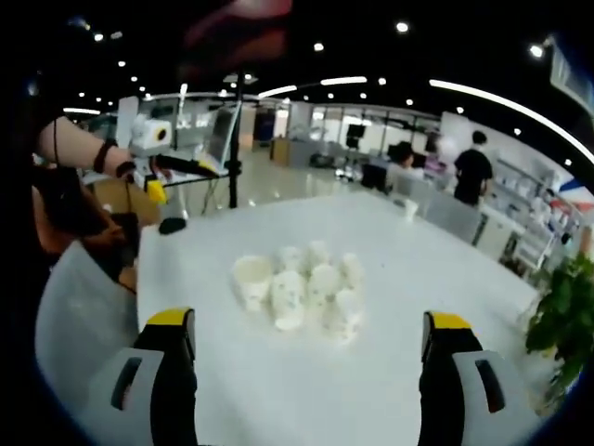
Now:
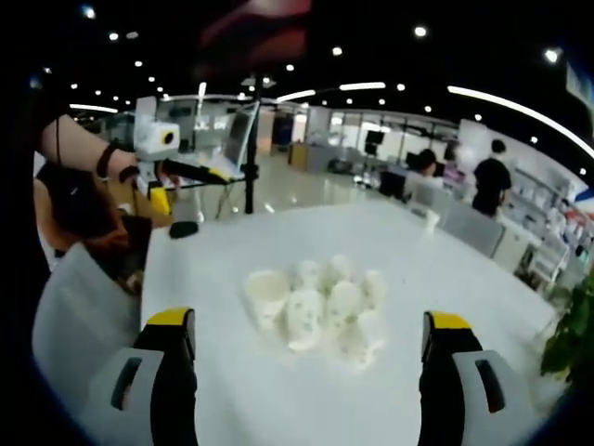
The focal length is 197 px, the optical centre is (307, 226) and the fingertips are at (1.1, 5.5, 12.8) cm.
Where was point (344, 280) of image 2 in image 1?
[323, 263]
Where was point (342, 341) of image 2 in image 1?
[324, 318]
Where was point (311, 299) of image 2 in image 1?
[293, 280]
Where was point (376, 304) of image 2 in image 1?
[354, 284]
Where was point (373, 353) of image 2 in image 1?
[353, 329]
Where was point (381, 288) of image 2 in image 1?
[358, 270]
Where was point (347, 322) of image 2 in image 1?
[328, 301]
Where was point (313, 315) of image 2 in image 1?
[295, 294]
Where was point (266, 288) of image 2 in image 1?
[251, 272]
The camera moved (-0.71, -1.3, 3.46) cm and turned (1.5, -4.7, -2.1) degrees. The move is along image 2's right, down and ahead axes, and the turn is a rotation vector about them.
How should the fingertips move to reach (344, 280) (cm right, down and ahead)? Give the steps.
Match in image 1: (323, 263)
Lens distortion: too large to triangulate
Estimated depth ≈ 35.1 cm
Right of the camera ≈ 7.0 cm
Down from the camera ≈ 10.0 cm
From the fingertips = (right, down, depth) − fingertips = (7.0, 10.0, 35.1) − (1.1, 5.5, 12.8) = (5.9, 4.5, 22.3) cm
Is that point where the fingertips would close? no
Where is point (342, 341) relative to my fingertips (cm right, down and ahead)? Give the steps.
Match in image 1: (324, 318)
Lens distortion: too large to triangulate
Estimated depth ≈ 27.2 cm
Right of the camera ≈ 5.7 cm
Down from the camera ≈ 18.4 cm
From the fingertips = (right, down, depth) − fingertips = (5.7, 18.4, 27.2) − (1.1, 5.5, 12.8) = (4.6, 12.9, 14.4) cm
Is that point where the fingertips would close? no
